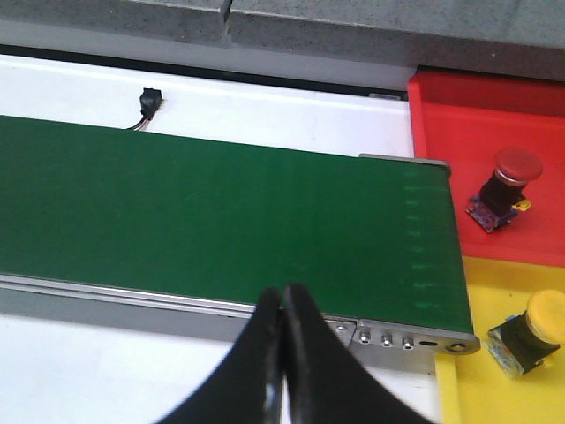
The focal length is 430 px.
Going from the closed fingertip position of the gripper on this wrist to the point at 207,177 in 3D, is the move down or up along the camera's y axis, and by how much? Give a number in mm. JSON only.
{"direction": "up", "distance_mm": 52}

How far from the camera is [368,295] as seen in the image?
11.68 inches

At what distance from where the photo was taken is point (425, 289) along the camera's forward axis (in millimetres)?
301

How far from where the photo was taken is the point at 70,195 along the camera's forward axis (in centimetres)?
33.8

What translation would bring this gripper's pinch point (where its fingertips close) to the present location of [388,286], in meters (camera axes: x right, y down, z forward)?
(0.073, 0.027, 0.185)

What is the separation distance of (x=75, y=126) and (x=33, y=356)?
7.45 inches

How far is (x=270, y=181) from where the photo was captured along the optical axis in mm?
355

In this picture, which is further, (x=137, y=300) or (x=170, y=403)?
(x=170, y=403)

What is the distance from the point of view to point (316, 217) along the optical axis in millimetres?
335

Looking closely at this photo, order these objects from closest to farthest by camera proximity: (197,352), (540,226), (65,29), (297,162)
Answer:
1. (197,352)
2. (297,162)
3. (540,226)
4. (65,29)

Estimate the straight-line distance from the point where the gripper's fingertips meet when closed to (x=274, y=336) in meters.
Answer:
0.028

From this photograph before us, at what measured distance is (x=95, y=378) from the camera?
12.83 inches

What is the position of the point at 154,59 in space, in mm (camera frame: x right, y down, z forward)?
(-153, -175, 538)

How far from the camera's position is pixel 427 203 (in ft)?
1.143

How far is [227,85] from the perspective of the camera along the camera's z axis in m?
0.540

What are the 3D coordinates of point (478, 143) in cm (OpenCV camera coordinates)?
(22.5, -6.6, 49.4)

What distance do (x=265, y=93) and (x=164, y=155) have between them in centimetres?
20.8

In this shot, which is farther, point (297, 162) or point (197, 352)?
point (297, 162)

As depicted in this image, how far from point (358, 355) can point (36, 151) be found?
0.308 m

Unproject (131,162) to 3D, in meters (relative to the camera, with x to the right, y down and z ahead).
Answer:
(-0.122, -0.032, 0.360)

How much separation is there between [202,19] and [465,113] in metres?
0.323

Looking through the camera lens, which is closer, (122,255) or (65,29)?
(122,255)

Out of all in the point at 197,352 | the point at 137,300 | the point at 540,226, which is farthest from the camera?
the point at 540,226

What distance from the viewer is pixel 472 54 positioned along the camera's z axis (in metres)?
0.468

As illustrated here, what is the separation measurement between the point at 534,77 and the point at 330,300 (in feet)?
1.210

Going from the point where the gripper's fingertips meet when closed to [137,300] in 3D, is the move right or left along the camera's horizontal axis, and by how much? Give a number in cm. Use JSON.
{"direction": "left", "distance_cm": 10.0}

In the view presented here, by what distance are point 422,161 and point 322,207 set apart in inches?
4.07
